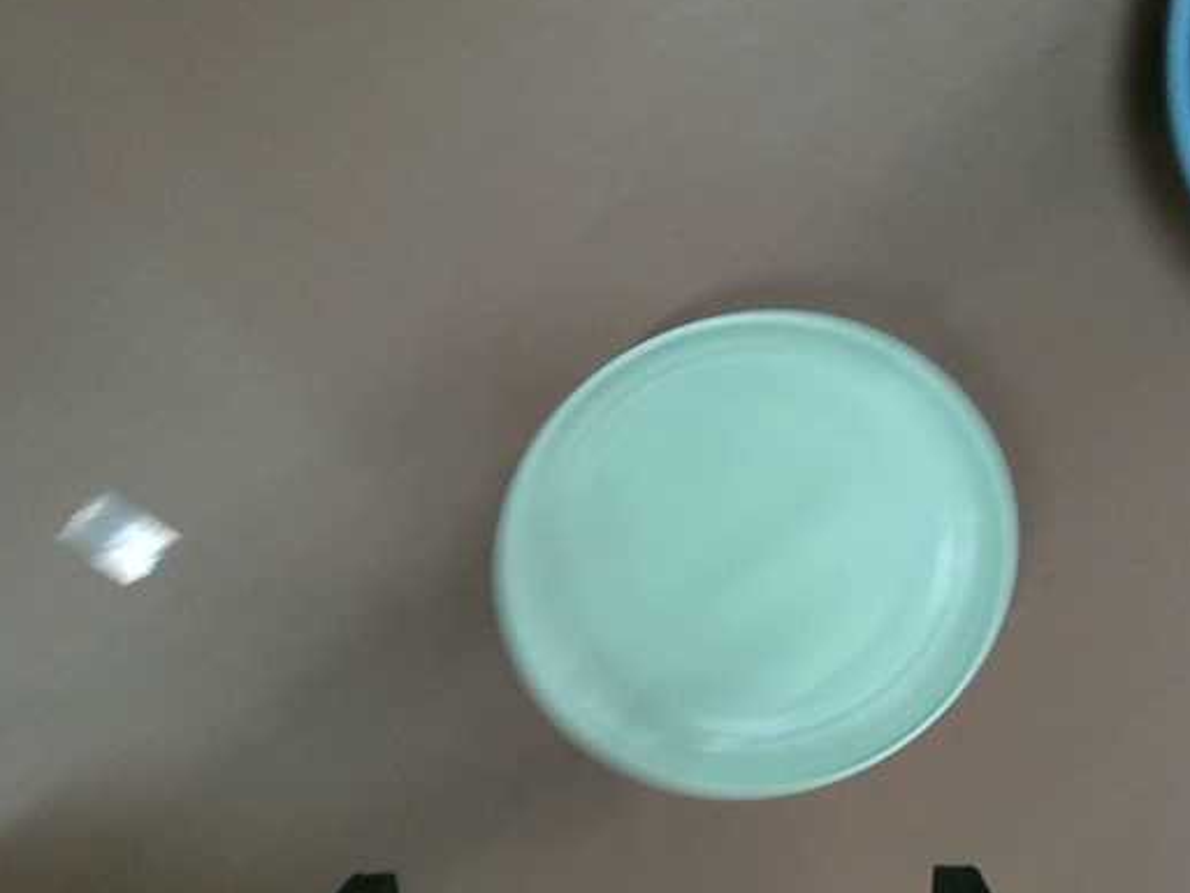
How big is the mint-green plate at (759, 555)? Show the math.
Actual span ≈ 20.5 cm
Opposite edges: (528, 685), (987, 423)
Span in pixels = √((987 − 528)² + (685 − 423)²) = 529 px
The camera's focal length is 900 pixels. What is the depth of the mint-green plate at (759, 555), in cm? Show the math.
Depth = focal length × actual span ÷ span in pixels = 900 × 20.5 ÷ 529 = 34.9 cm
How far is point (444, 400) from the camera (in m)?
0.34
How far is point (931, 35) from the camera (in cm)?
31.2
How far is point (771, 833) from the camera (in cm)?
42.3
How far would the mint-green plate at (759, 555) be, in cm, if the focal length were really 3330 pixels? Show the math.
Depth = focal length × actual span ÷ span in pixels = 3330 × 20.5 ÷ 529 = 129.0 cm
